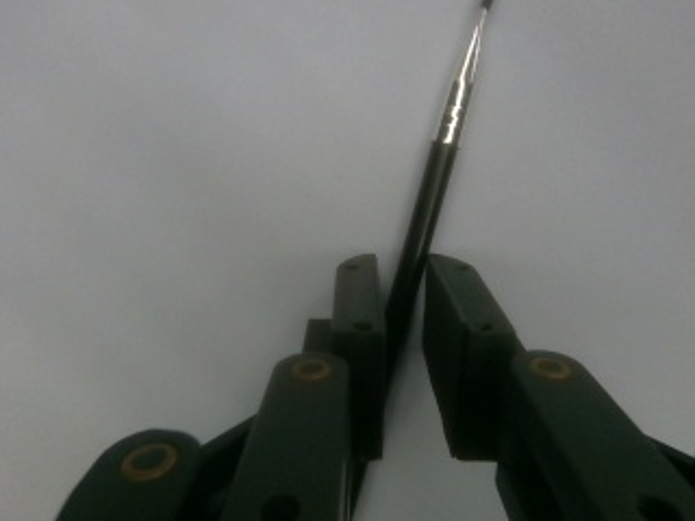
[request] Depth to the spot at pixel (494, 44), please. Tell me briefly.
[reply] 0.11 m.
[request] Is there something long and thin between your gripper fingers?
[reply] Yes, a long, thin object lies between my gripper fingers.
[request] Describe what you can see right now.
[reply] I see a slim, dark-handled paintbrush lying at a slight slant on a plain, pale grey surface. My two dark gripper fingers reach in from the bottom of the view, one on each side of the handle.
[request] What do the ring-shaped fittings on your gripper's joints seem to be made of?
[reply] They seem to be made of a brass-coloured metal.
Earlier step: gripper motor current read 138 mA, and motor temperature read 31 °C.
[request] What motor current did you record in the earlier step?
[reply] I recorded a gripper motor current of 138 mA.
